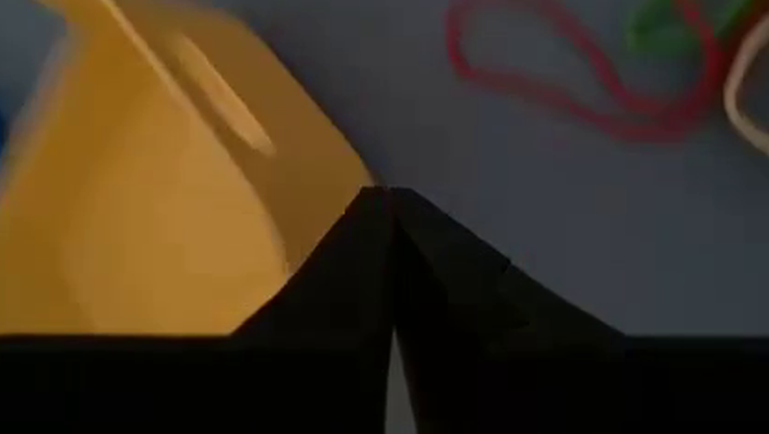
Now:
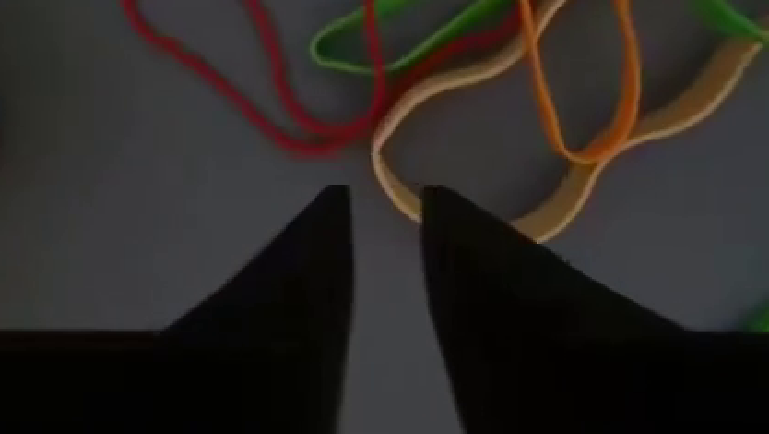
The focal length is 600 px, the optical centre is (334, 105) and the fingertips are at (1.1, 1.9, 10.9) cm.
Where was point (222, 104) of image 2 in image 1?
[556, 115]
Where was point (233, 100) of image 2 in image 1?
[565, 108]
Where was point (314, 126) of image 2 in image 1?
[650, 106]
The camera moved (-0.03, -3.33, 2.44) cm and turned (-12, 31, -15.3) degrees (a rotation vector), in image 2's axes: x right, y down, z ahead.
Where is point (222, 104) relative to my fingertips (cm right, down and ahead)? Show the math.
Match in image 1: (556, 115)
Lens distortion: small
Without the rotation = (556, 115) rotated by (12, -31, 15.3) degrees = (231, 2)
Parallax in y = 2 - 104 = -102 px
Pixels from centre = 2 - 105 = -103 px
Depth = (focal length × move down - pixels from centre × move ahead) / parallax = (600 × (-3.33) - (-103) × 2.44) / (-102) = (-1998 - (-251.32)) / (-102) = -1746.68 / (-102) = 17.1 cm
Right of the camera = (x - centre x) × depth / focal length = (222 - 334) × 17.1 / 600 = -3.2 cm
Down from the camera = (y - centre y) × depth / focal length = (104 - 105) × 17.1 / 600 = 0.0 cm
From the fingertips = (right, down, depth) - fingertips = (-3.2, 0.0, 17.1) - (1.1, 1.9, 10.9) = (-4.3, -1.9, 6.2) cm
If I closed now, would that point be between the fingertips? no
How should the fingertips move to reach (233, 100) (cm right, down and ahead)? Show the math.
Match in image 1: (565, 108)
Lens distortion: small
Without the rotation = (565, 108) rotated by (12, -31, 15.3) degrees = (241, -2)
Parallax in y = -2 - 100 = -102 px
Pixels from centre = -2 - 105 = -107 px
Depth = (focal length × move down - pixels from centre × move ahead) / parallax = (600 × (-3.33) - (-107) × 2.44) / (-102) = (-1998 - (-261.08)) / (-102) = -1736.92 / (-102) = 17.0 cm
Right of the camera = (x - centre x) × depth / focal length = (233 - 334) × 17.0 / 600 = -2.9 cm
Down from the camera = (y - centre y) × depth / focal length = (100 - 105) × 17.0 / 600 = -0.1 cm
From the fingertips = (right, down, depth) - fingertips = (-2.9, -0.1, 17.0) - (1.1, 1.9, 10.9) = (-4.0, -2.0, 6.1) cm
If I closed now, would that point be between the fingertips? no
